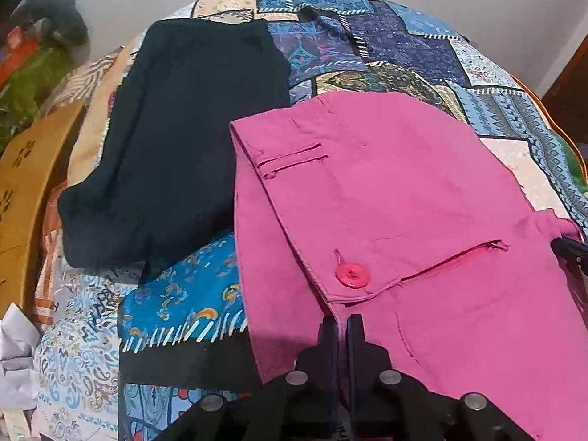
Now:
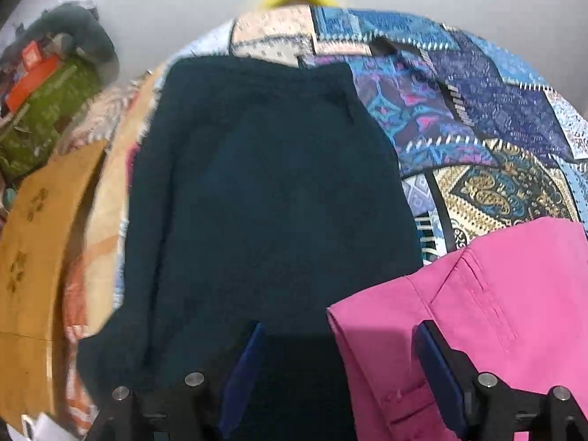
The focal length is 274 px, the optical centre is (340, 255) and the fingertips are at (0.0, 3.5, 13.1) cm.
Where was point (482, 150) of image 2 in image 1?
[362, 65]
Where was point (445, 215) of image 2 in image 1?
[315, 92]
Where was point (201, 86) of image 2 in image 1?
[167, 36]
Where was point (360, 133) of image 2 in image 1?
[265, 56]
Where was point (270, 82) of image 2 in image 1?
[209, 32]
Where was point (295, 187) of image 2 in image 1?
[218, 92]
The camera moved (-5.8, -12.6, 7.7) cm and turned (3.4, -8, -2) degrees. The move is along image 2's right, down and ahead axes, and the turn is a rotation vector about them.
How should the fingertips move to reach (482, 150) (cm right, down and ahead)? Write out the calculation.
In image 1: (362, 65)
Lens distortion: too large to triangulate
Depth by eye ~ 22.1 cm
Right of the camera ~ 13.5 cm
Down from the camera ~ -10.0 cm
From the fingertips = (right, down, depth) - fingertips = (13.5, -10.0, 22.1) - (0.0, 3.5, 13.1) = (13.5, -13.5, 9.0) cm
If I closed now, would that point be between the fingertips? no
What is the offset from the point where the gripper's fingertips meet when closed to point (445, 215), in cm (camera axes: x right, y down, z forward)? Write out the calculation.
In image 1: (315, 92)
Lens distortion: too large to triangulate
Depth by eye ~ 17.9 cm
Right of the camera ~ 7.3 cm
Down from the camera ~ -2.8 cm
From the fingertips = (right, down, depth) - fingertips = (7.3, -2.8, 17.9) - (0.0, 3.5, 13.1) = (7.3, -6.3, 4.8) cm
If I closed now, would that point be between the fingertips? no
